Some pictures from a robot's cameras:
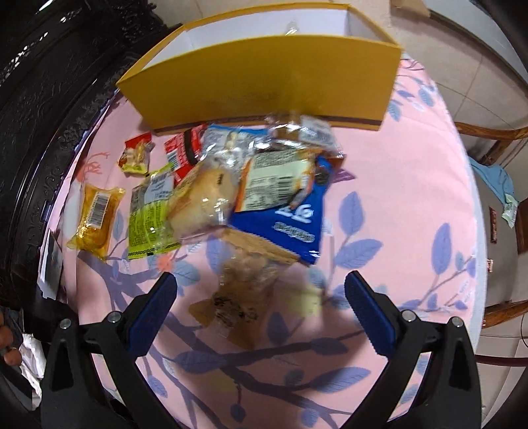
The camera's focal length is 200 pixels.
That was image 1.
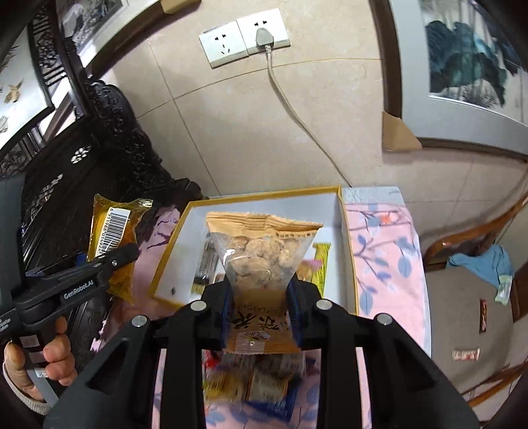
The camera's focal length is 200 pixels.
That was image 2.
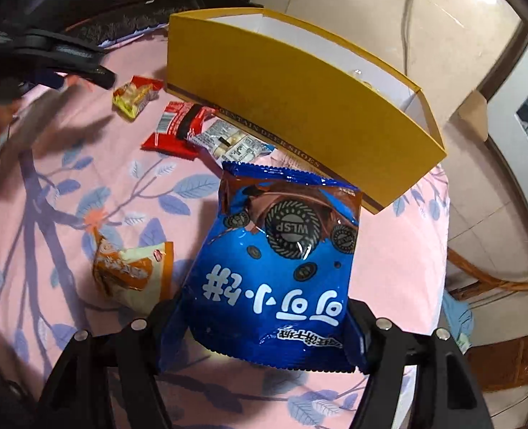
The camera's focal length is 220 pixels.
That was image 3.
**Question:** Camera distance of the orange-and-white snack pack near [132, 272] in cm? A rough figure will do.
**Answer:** about 13 centimeters

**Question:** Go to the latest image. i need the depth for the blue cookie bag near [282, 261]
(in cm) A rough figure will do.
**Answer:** about 9 centimeters

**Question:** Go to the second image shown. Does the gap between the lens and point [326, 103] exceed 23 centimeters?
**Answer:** yes

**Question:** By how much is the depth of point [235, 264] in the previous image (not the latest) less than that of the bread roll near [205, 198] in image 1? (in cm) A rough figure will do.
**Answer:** 5 centimeters

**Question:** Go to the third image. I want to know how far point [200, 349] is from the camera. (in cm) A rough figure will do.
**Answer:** about 13 centimeters

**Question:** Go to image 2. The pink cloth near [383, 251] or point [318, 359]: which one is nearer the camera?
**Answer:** point [318, 359]

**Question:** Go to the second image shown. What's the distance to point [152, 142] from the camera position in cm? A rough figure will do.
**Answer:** about 52 centimeters

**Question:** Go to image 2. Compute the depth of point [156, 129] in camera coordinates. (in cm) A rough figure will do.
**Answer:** about 48 centimeters

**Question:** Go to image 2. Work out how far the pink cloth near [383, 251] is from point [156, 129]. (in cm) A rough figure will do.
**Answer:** about 64 centimeters

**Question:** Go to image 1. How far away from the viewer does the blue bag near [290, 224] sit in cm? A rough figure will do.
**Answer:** about 16 centimeters

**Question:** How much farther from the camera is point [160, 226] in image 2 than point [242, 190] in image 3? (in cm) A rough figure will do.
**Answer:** 47 centimeters

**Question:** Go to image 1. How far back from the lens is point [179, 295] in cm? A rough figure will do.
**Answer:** about 18 centimeters

